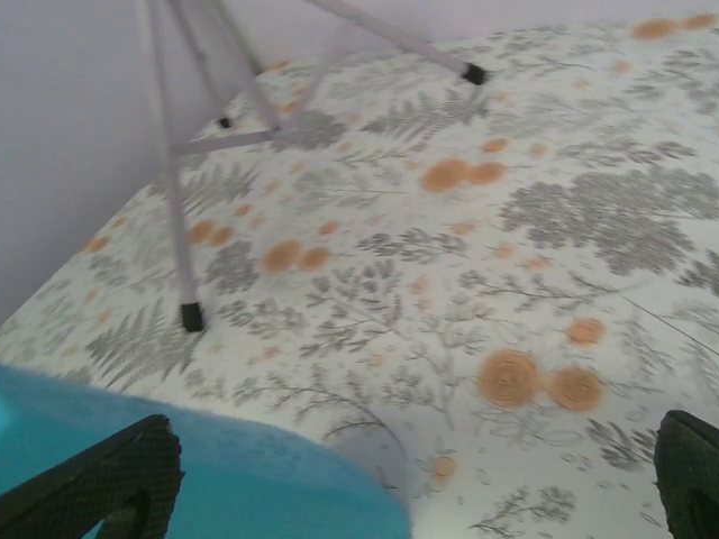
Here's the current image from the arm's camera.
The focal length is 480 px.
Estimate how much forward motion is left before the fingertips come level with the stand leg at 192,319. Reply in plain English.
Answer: Something like 0.286 metres.
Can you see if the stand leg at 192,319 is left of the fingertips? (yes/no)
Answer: yes
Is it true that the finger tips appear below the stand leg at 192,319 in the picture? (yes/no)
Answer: Yes.
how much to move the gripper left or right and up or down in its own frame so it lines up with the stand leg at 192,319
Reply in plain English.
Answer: You'd move 0.201 metres left and 0.145 metres down.
